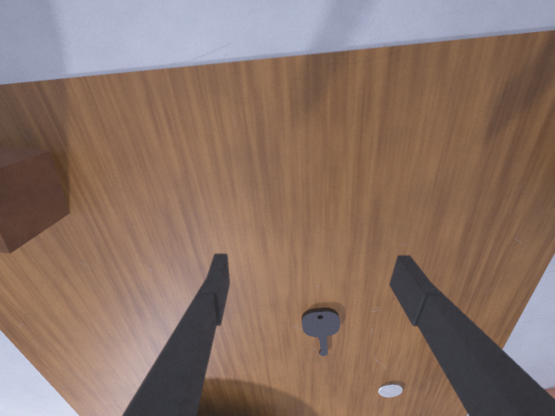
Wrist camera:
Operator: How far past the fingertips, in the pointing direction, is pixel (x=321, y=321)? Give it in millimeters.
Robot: 30 millimeters.
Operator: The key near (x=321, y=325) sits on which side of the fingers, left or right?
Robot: Right.
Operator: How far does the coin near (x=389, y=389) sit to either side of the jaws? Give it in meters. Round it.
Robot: 0.08 meters right.
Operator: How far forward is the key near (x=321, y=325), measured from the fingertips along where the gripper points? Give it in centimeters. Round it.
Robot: 3 centimeters.
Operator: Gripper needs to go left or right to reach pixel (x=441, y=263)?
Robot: Right.
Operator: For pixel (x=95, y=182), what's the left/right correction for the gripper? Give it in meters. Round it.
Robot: 0.11 meters left.
